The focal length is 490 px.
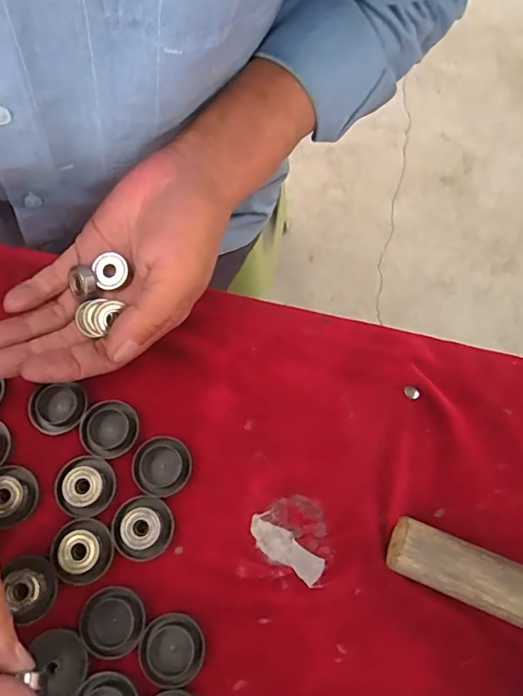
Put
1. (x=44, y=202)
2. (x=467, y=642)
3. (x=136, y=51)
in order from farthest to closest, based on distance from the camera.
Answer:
(x=44, y=202) > (x=467, y=642) > (x=136, y=51)

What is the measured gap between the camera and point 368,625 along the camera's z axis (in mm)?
262

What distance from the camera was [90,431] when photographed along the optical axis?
0.948 feet

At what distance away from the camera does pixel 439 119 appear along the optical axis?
129.7 centimetres

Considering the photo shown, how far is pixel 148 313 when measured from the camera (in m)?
0.261

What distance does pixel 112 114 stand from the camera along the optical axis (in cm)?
26.8

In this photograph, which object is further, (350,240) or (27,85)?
(350,240)

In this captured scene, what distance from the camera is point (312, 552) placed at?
27.2cm

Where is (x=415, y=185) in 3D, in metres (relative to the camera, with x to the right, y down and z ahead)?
(0.390, -0.411, 1.241)

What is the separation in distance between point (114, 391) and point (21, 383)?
0.056 metres

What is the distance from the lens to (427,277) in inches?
43.75

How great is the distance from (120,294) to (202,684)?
0.701 ft

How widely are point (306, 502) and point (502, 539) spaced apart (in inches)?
4.37

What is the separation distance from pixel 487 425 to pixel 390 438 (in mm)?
59

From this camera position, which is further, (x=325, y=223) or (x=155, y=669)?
(x=325, y=223)

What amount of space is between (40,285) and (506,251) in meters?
1.083

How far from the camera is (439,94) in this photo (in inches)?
52.46

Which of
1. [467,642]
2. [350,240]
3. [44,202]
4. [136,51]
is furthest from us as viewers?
[350,240]

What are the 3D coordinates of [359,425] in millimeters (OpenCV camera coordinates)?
(59, 47, 298)

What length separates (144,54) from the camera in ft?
0.757

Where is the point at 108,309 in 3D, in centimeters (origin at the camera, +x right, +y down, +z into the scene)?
(-8.6, -2.1, 27.6)

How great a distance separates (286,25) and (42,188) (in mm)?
185

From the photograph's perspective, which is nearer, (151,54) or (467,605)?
(151,54)
